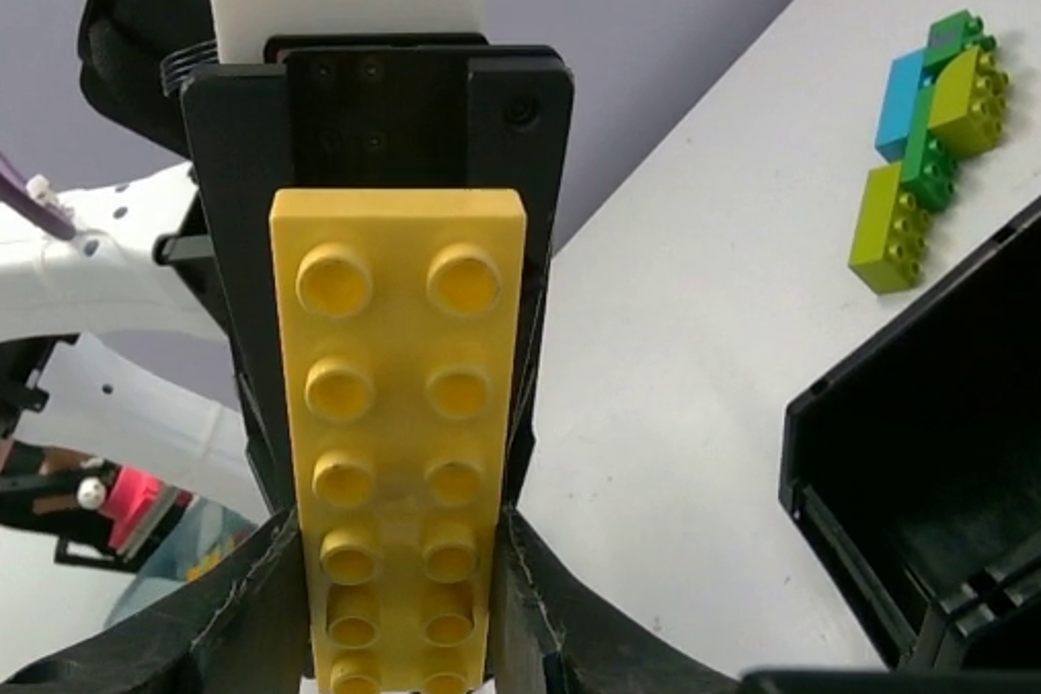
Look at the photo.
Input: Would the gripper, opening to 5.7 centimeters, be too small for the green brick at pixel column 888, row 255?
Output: Nope
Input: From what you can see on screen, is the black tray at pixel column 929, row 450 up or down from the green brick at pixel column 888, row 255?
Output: Down
